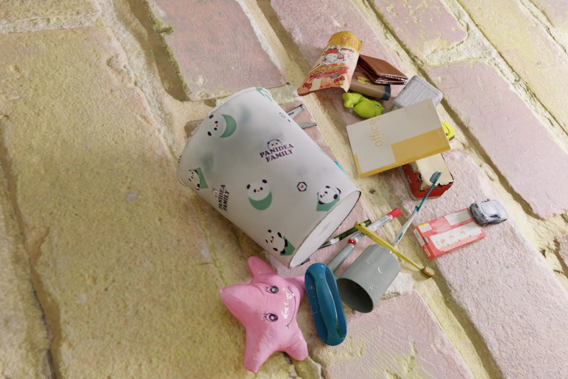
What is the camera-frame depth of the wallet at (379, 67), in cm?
121.9
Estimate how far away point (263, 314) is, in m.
0.762
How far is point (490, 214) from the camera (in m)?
1.062
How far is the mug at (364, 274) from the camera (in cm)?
90.1
